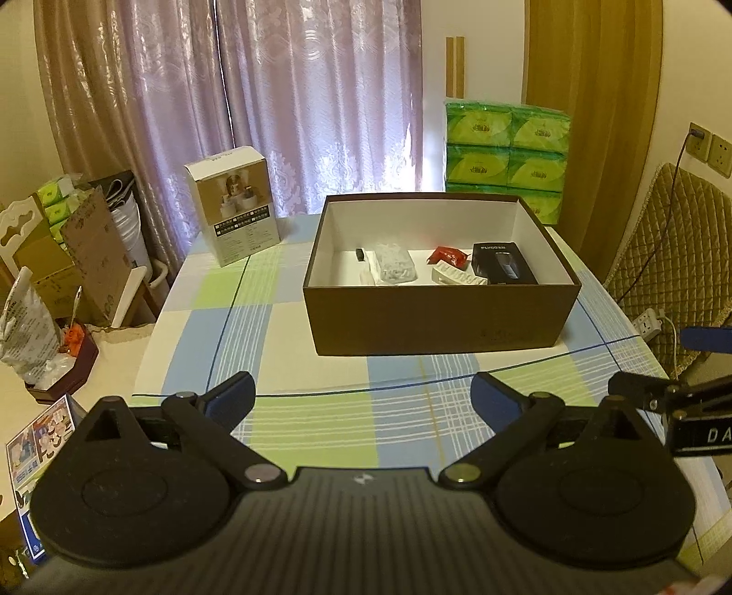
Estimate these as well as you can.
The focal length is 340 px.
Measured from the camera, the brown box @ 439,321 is 39.9 cm away.
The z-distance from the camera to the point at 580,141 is 66.8 cm.
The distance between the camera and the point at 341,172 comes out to 149.2 cm.
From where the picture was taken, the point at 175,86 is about 109.3 cm away.
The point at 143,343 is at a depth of 83.2 cm.
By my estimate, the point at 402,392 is 40.4 cm from the camera.
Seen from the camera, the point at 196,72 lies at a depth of 107.1 cm.
